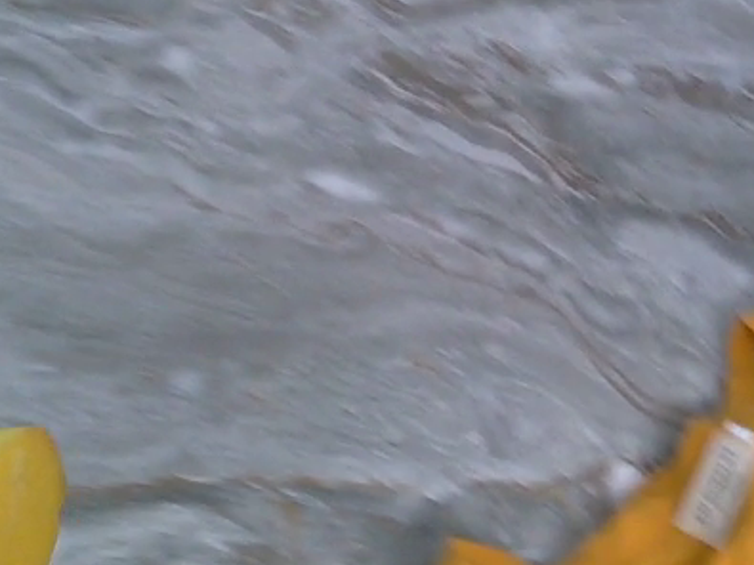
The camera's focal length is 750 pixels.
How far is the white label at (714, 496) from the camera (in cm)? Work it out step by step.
Actual size ≈ 4.5 cm
Opposite edges: (695, 536), (750, 427)
Apparent size = √((750 - 695)² + (536 - 427)²) = 122 px
Distance = focal length × actual size / apparent size = 750 × 4.5 / 122 = 27.7 cm
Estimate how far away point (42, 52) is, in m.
0.369
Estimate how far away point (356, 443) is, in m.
0.287
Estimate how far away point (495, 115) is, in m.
0.401
